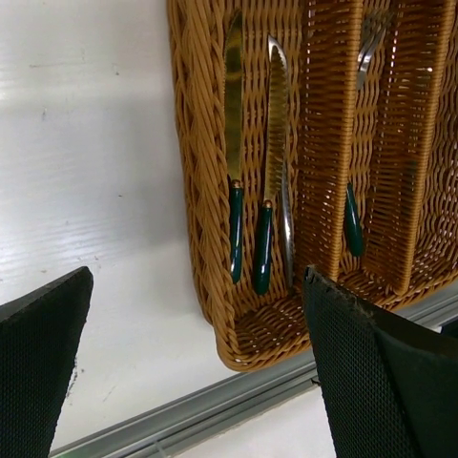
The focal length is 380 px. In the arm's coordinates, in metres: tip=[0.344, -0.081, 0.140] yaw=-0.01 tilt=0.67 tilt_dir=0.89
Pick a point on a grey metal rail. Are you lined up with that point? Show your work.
Grey metal rail: at (219, 415)
Where the gripper would land, going straight down: (119, 195)
Offset right in the image ≈ 0.087 m
Offset up in the image ≈ -0.252 m
Image right, in the arm's axes = (cos(yaw), sin(yaw)) = (cos(-0.01), sin(-0.01)) = (1.000, -0.010)
Image up, in the arm's axes = (-sin(yaw), cos(yaw)) = (0.010, 1.000)
Move = offset right × image right + offset up × image up = 0.087 × (1.000, -0.010) + (-0.252) × (0.010, 1.000) = (0.084, -0.253) m
Goal = tip + move = (0.344, -0.081) + (0.084, -0.253) = (0.428, -0.334) m
Length of the move = √(0.084² + (-0.253)²) = 0.267 m
Lined up (within 0.02 m)? 0.267 ≥ 0.02, so no
